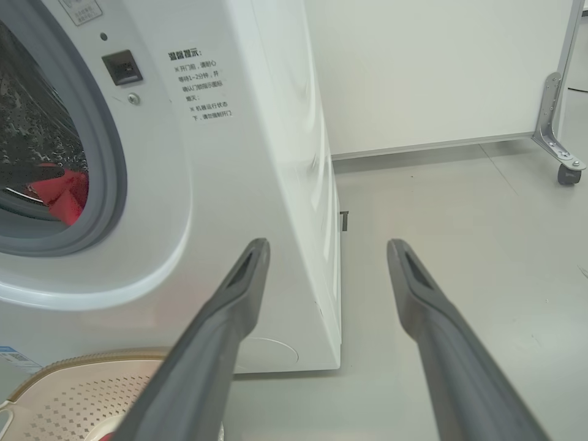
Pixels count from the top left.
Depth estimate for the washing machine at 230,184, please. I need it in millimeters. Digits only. 260
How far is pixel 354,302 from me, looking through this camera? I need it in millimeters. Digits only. 579
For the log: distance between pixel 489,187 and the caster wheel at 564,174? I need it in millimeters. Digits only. 169
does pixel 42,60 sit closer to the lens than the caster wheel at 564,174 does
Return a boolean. true
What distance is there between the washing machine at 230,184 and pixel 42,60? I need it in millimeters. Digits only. 154
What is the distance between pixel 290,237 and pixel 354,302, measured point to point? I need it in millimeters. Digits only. 342
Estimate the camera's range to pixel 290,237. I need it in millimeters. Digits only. 292
